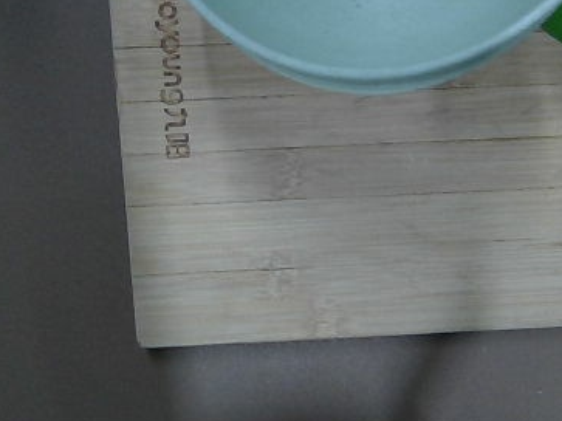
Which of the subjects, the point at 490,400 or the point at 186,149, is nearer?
the point at 186,149

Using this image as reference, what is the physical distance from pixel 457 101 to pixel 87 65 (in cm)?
16.0

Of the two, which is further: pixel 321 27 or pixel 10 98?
pixel 10 98

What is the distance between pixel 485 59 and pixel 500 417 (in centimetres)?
20.6

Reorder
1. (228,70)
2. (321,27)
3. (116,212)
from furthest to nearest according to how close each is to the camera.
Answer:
(116,212), (228,70), (321,27)

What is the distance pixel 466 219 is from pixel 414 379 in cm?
8.0

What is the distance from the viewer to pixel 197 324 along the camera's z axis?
12.61 inches

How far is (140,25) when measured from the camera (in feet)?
0.97

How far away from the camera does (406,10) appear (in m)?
0.23

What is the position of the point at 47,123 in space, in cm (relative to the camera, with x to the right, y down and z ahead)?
(-10.2, -3.8, 31.4)

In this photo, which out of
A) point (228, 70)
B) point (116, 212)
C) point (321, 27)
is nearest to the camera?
point (321, 27)

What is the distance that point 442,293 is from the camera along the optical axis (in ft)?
1.04

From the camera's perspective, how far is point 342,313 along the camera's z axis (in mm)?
318

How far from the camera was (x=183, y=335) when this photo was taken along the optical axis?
0.32 m

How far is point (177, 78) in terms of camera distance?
0.30 meters

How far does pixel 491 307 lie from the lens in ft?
1.04

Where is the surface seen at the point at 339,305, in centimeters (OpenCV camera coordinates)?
(2.6, 4.2, 31.7)

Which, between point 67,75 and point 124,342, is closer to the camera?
point 67,75

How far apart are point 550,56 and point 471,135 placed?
0.05 metres

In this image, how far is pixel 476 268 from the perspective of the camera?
1.029 feet

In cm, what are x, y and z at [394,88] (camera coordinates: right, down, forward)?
(3.2, -3.4, 19.7)

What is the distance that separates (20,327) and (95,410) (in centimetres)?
5.1
